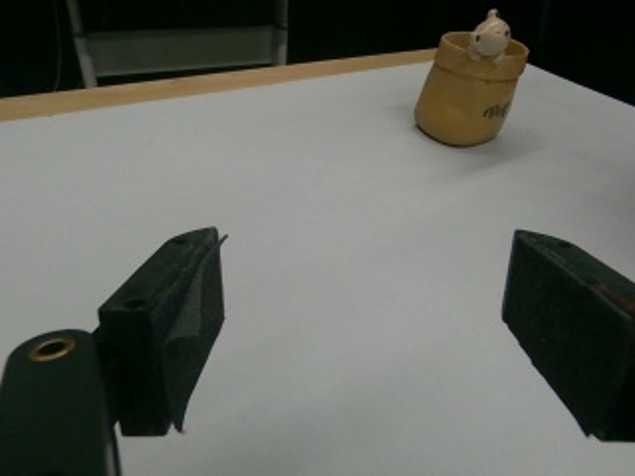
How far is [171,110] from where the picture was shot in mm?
385

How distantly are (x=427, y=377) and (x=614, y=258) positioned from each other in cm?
17.5

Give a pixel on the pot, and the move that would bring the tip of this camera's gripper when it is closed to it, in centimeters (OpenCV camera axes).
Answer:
[471,94], offset (11.5, -12.5, 23.6)

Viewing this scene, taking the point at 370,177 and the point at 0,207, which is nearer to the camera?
the point at 0,207

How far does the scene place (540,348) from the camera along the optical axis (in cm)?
8.7

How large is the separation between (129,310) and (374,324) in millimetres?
168

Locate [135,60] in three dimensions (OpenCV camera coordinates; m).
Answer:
(-0.666, -0.651, 1.578)

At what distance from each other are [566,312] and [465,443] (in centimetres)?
12.0

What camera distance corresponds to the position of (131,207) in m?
0.271

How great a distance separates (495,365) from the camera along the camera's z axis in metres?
0.206

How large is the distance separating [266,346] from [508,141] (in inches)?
12.52

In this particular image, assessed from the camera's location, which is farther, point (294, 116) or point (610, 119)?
point (610, 119)

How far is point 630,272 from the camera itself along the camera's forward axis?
27.1 centimetres

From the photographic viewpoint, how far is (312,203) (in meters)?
0.295

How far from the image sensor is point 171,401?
7.1 cm

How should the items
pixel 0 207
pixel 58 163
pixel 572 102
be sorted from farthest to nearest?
1. pixel 572 102
2. pixel 58 163
3. pixel 0 207

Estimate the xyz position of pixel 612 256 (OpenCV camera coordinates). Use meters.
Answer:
(0.195, 0.012, 0.281)

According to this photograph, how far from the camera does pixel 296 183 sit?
312 mm
